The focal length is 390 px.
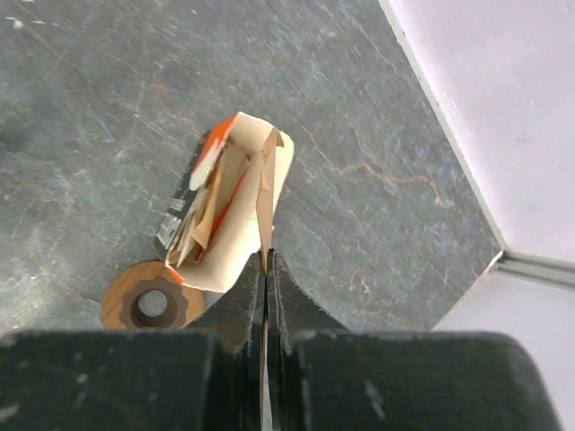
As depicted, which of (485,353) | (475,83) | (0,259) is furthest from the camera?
(475,83)

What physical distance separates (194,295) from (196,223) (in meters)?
0.130

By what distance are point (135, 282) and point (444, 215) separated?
427 millimetres

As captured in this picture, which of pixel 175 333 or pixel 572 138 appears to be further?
pixel 572 138

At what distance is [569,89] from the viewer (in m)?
0.419

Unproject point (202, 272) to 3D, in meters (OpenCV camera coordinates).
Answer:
(-0.069, 0.046, 0.311)

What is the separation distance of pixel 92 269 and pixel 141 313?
0.068 meters

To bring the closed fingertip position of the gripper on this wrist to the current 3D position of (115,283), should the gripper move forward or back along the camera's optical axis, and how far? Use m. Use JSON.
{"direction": "forward", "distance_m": 0.220}

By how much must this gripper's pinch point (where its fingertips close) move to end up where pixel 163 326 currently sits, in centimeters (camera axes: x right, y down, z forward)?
(-12.0, 9.7, 24.4)

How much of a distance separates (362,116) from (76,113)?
1.078ft

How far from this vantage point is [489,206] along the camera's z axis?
0.601 meters

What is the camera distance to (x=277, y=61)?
447mm

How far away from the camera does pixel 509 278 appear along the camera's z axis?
62.4cm

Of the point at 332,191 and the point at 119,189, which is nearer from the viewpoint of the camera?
the point at 119,189

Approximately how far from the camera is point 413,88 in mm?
528

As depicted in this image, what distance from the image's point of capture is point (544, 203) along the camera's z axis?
20.99 inches

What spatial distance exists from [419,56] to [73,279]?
1.639ft

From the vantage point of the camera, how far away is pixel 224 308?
0.300ft

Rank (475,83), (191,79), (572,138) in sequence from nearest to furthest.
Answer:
(191,79) < (572,138) < (475,83)

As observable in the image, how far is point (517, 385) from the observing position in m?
0.032

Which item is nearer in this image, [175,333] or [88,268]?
[175,333]

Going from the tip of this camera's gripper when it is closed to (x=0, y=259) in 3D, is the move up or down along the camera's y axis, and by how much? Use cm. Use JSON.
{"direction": "down", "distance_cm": 2.5}

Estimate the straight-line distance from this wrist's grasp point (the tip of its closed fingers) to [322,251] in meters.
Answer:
0.346

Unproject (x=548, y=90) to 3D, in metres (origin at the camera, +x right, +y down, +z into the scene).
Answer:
(0.286, -0.138, 0.436)

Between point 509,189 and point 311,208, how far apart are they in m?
0.300

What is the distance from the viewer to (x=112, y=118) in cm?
38.1

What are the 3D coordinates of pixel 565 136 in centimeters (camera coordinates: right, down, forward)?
(31.7, -9.0, 45.3)
